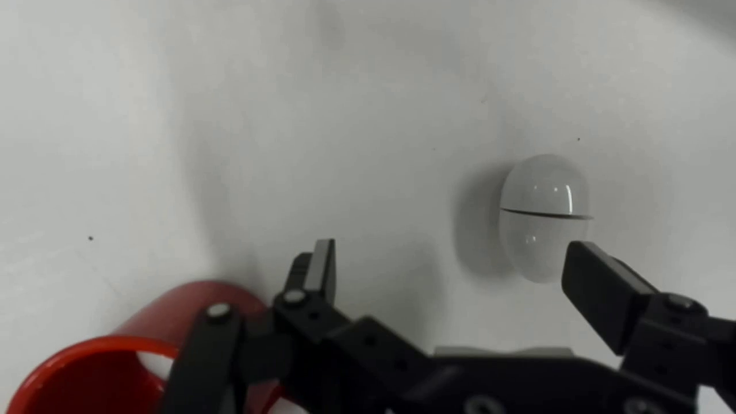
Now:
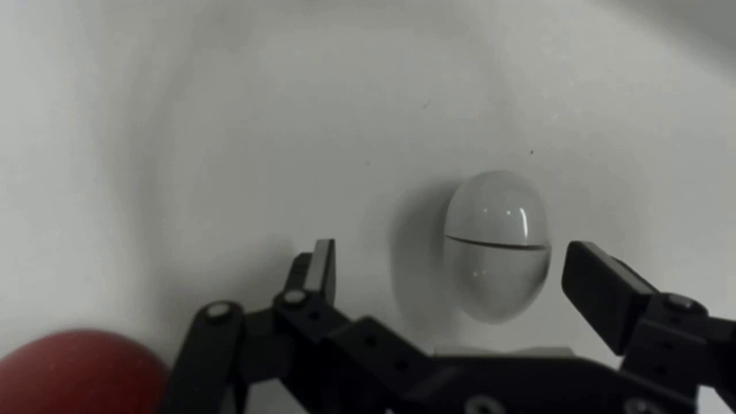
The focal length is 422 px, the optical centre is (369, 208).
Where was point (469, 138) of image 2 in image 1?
[522, 128]
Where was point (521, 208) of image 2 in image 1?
[566, 185]
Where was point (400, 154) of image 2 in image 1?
[463, 141]
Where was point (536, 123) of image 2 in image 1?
[581, 114]
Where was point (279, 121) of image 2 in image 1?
[365, 115]
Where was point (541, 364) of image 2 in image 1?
on the gripper
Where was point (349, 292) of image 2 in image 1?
[420, 256]
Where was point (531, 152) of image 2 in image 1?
[577, 138]
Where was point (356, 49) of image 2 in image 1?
[428, 56]
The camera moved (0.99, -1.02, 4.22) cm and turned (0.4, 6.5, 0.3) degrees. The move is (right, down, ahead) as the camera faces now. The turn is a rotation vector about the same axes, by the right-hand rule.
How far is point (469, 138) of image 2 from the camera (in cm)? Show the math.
Match in image 1: (522, 128)
Lens distortion: small
Without the rotation = (522, 128) rotated by (-0.4, -6.5, -0.3) degrees = (469, 133)
Shift in y = 133 − 138 = -5 px, too small to triangulate
Depth ≈ 18.3 cm
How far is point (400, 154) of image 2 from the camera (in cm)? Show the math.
Match in image 1: (463, 141)
Lens distortion: small
Without the rotation = (463, 141) rotated by (-0.4, -6.5, -0.3) degrees = (413, 145)
Shift in x = 413 − 400 = 13 px
Pixels from centre = 413 − 369 = 44 px
Depth = (focal length × move right − pixels from centre × move ahead) / shift = (422 × 0.99 − 44 × 4.22) / 13 = (417.78 − 185.68) / 13 = 232.1 / 13 = 17.9 cm
